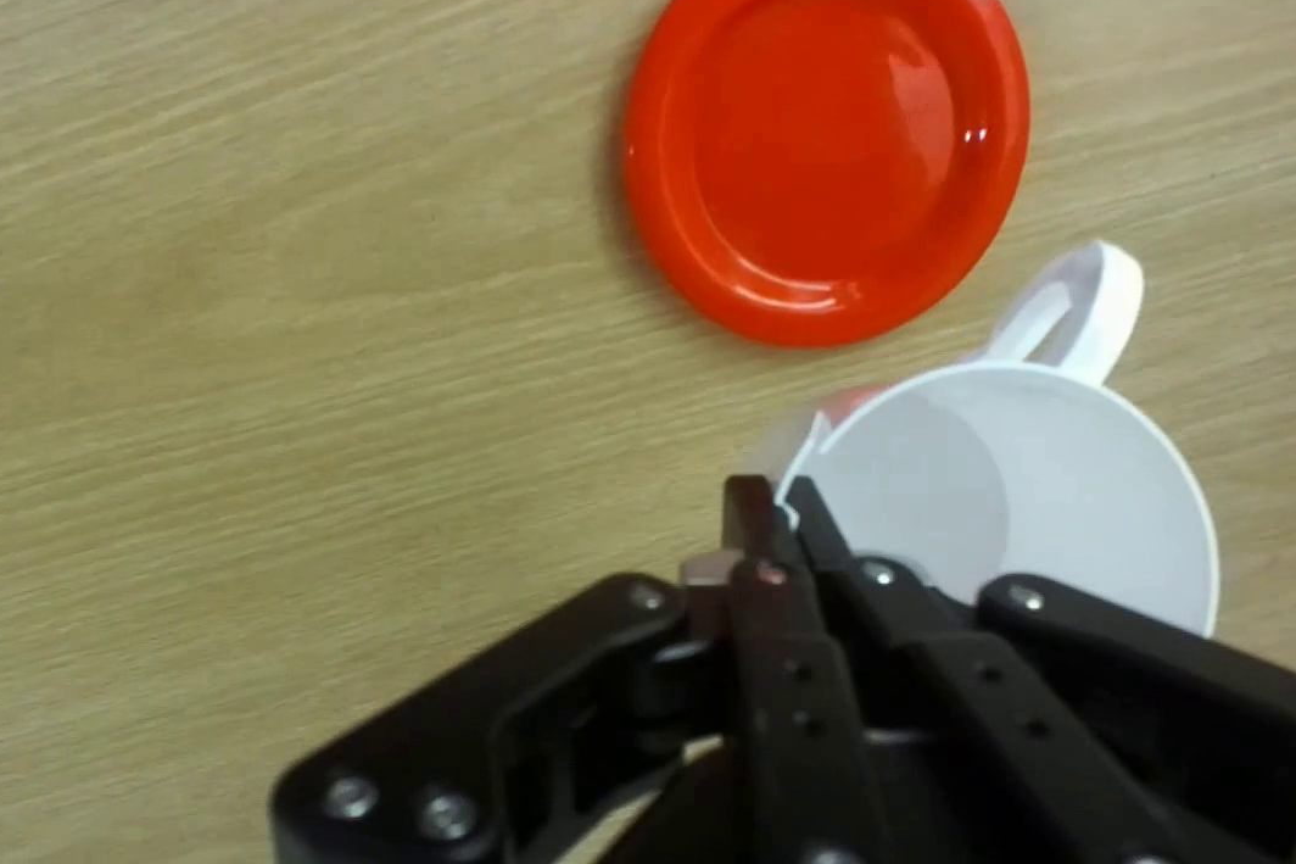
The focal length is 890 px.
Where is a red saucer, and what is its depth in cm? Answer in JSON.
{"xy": [825, 131], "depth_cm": 29.4}
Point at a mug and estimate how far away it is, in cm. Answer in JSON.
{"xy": [992, 469], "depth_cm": 18.5}
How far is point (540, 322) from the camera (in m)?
0.309
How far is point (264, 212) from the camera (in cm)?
28.9
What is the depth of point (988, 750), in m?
0.086
